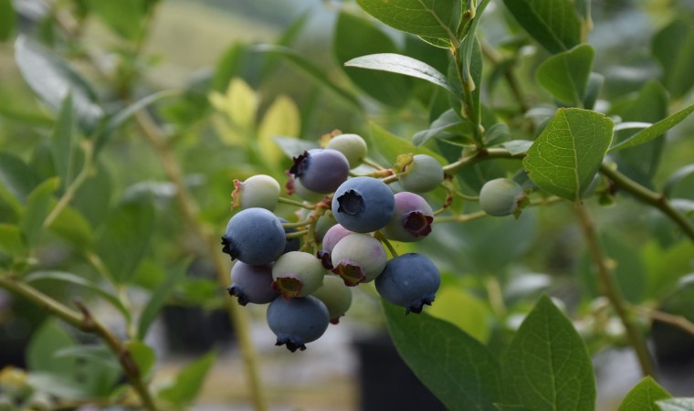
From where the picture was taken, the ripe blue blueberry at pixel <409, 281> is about 0.26 m away.
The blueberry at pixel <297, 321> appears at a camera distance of 0.27 m.
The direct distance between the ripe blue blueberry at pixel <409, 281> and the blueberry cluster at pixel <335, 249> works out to 0.02 m.
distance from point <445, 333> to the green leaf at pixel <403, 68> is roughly 0.08 m
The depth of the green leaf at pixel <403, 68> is 0.27 m.
